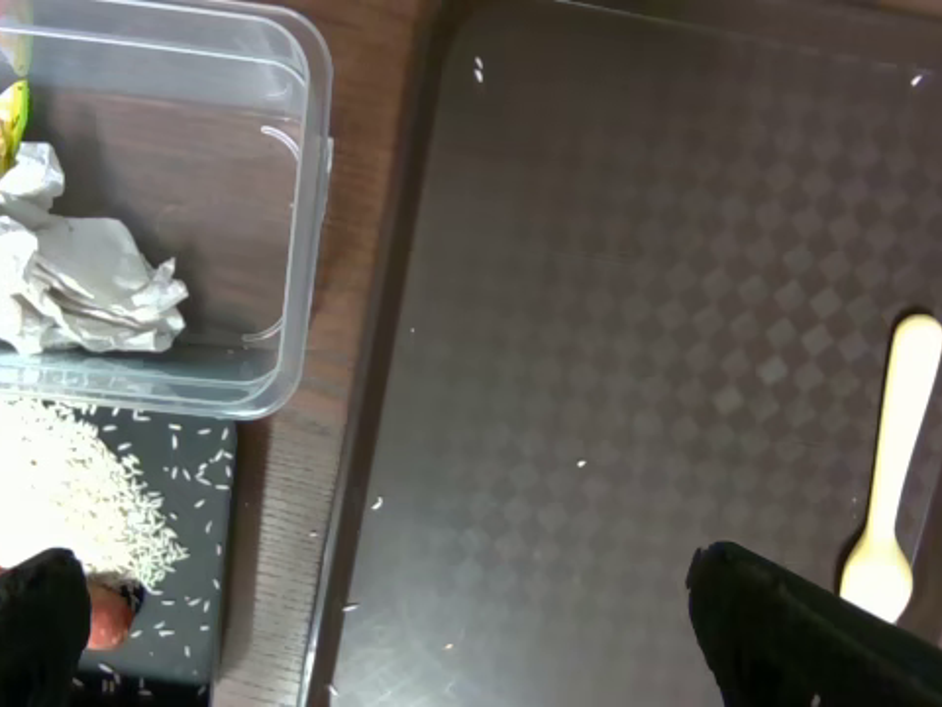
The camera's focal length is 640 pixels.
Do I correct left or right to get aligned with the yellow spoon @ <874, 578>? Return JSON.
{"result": "right"}

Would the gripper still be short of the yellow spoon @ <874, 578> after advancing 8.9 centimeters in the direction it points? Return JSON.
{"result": true}

